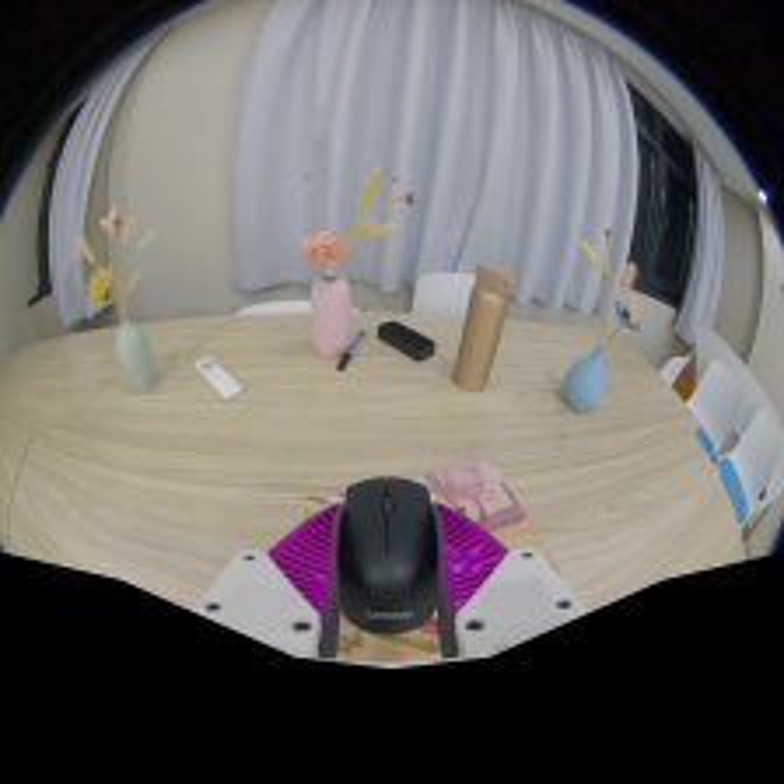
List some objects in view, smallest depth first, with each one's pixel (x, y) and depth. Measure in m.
1. pink booklet: [481, 491], 0.354 m
2. pink flower: [323, 246], 0.406 m
3. brown bottle: [488, 302], 0.425 m
4. blue vase: [586, 383], 0.459 m
5. white remote control: [208, 369], 0.486 m
6. pink vase: [330, 299], 0.487 m
7. black case: [400, 337], 0.599 m
8. white chair: [435, 292], 1.060 m

